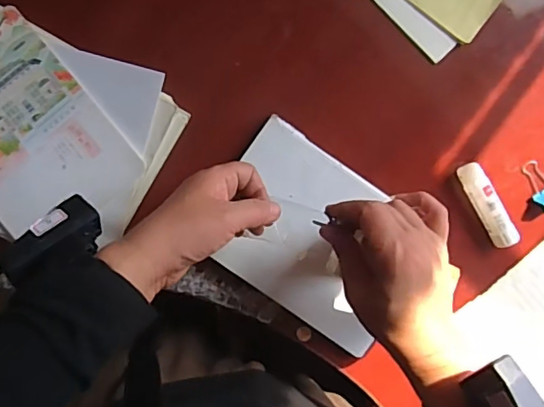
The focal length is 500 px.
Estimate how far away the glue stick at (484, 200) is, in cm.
48.5
